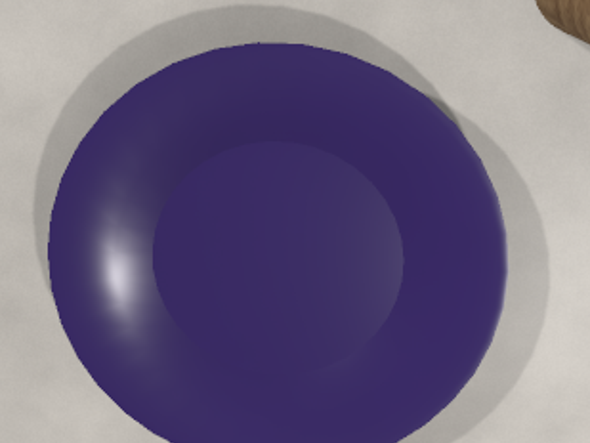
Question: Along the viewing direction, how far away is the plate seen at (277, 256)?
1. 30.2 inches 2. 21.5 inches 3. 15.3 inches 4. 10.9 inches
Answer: 4.

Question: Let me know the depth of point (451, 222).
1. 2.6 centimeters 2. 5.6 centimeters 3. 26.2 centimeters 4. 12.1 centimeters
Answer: 3.

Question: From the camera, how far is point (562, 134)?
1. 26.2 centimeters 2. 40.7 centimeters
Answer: 1.

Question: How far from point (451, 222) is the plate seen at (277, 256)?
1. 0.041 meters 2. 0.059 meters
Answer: 2.

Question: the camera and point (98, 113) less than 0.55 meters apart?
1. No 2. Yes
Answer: 2.

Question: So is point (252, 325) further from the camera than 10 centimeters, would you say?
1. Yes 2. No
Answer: 1.

